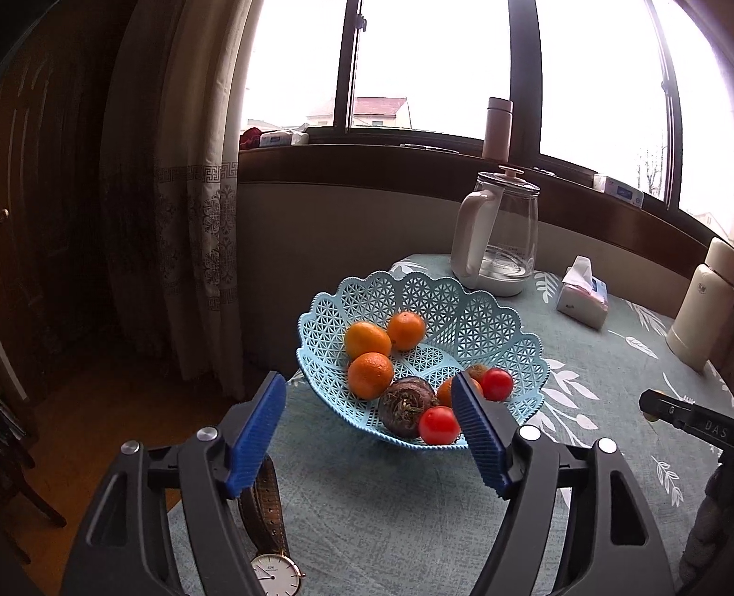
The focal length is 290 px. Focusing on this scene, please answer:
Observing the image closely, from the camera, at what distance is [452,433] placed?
0.521ft

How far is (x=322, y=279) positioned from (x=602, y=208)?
2.607ft

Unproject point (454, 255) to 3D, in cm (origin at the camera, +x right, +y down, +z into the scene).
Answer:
(12.8, -6.2, 40.7)

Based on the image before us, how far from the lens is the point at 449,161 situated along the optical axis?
0.600 meters

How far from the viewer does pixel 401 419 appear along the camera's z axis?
0.181 metres

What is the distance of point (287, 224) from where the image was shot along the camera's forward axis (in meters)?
0.820

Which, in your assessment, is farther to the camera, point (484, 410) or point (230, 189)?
point (230, 189)

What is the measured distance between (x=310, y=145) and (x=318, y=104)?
0.215 m

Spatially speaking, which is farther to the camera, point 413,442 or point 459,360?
point 459,360

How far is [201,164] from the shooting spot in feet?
2.192

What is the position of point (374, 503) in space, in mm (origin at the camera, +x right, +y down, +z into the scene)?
(5, 129, 149)

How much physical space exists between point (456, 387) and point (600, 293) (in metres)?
0.453

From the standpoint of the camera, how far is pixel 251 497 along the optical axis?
4.84 inches

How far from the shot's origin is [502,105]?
50.5 cm

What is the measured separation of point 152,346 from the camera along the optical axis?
112.6 cm

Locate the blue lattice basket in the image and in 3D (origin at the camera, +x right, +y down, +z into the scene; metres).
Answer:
[463, 305], at (0.107, 0.008, 0.311)

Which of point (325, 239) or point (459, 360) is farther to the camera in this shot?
point (325, 239)

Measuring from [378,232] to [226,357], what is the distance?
69.1 centimetres
